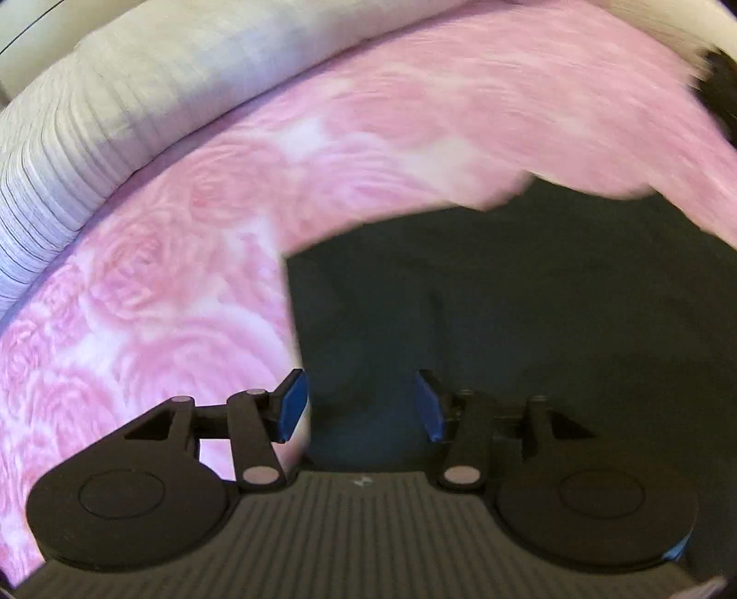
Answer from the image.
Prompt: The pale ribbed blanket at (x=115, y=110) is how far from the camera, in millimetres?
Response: 226 mm

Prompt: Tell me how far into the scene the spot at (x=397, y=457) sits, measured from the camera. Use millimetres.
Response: 177 mm

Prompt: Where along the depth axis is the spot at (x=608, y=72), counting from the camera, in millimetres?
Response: 372 mm

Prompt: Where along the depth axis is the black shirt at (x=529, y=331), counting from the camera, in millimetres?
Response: 203 mm

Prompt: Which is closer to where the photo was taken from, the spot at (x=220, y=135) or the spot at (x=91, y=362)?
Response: the spot at (x=91, y=362)

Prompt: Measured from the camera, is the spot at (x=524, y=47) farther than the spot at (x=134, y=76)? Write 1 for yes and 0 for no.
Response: 1

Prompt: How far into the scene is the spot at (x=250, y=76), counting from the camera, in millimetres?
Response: 298 mm

